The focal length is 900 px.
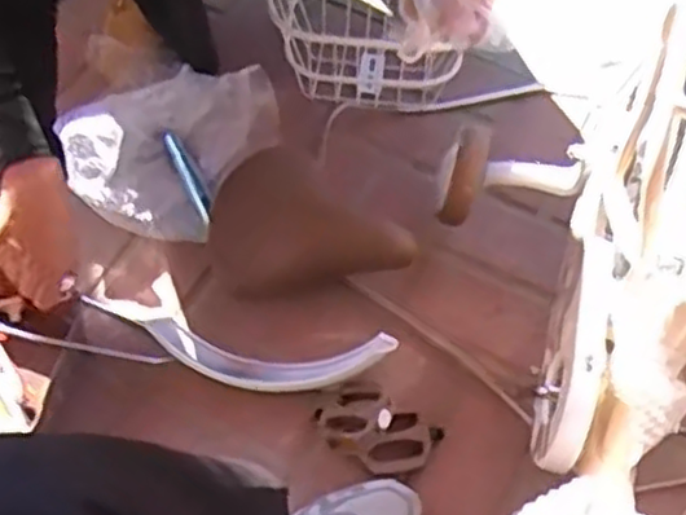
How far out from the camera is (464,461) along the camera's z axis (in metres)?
0.879

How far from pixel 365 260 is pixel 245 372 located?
167 millimetres

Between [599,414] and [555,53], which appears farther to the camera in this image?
[555,53]

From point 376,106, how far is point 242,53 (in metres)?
0.198

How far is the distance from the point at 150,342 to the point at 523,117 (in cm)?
51.7

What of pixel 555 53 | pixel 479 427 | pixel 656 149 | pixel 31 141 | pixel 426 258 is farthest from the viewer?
pixel 555 53

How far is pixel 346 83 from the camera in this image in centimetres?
109.0

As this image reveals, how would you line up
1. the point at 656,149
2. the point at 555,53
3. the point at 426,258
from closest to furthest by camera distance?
the point at 656,149, the point at 426,258, the point at 555,53

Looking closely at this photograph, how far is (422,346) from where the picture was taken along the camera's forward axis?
932mm

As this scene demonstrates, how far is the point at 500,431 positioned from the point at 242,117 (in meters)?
0.468

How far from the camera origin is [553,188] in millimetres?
919

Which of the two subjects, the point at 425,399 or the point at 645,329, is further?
the point at 425,399

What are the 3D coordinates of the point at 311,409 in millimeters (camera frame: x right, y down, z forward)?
(-32, 155, 906)

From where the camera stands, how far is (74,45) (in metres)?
1.090

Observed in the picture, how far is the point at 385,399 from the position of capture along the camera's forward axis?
0.857 metres

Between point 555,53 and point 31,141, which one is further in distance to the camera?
point 555,53

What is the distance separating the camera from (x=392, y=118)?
3.622 feet

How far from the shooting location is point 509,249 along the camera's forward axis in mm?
1029

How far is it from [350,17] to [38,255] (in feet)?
1.752

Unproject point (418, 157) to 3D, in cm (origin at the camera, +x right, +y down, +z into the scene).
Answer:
(9.5, -12.5, 112.5)

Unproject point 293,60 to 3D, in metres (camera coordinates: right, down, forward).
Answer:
(-0.058, -0.230, 1.062)

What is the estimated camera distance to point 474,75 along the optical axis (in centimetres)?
112.2

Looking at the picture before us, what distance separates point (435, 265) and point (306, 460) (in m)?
0.264
